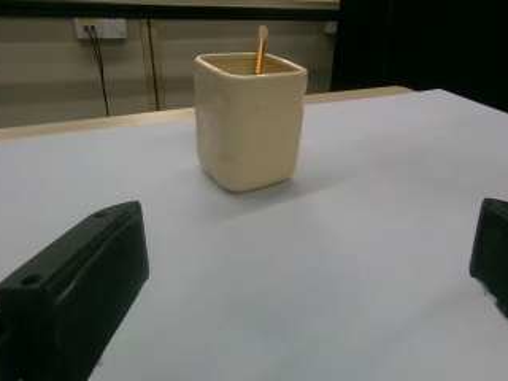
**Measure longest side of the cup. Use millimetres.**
136

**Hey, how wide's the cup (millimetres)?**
95

